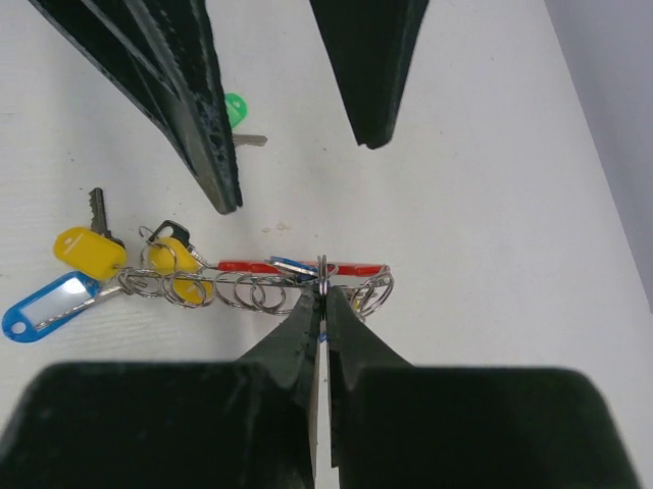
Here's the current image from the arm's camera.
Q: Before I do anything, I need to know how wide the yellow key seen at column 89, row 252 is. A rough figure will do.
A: ~2 cm
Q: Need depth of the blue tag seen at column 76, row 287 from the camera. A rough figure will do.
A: ~22 cm
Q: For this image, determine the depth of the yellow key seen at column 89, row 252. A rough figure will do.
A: ~20 cm
